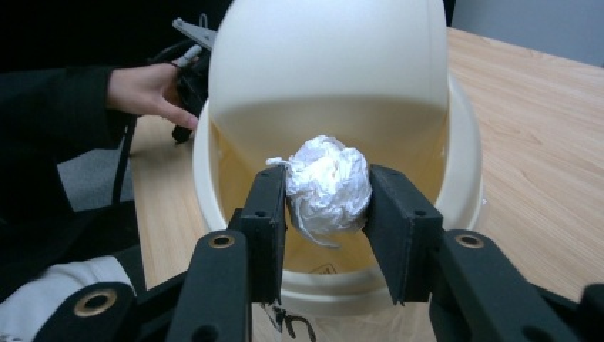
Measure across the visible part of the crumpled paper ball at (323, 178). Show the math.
True span ≈ 3.1 cm
Endpoints: (307, 142), (347, 230)
Apparent span = √((347 - 307)² + (230 - 142)²) = 97 px
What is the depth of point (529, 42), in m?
1.307
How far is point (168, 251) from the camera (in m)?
0.304
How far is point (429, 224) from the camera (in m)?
0.070
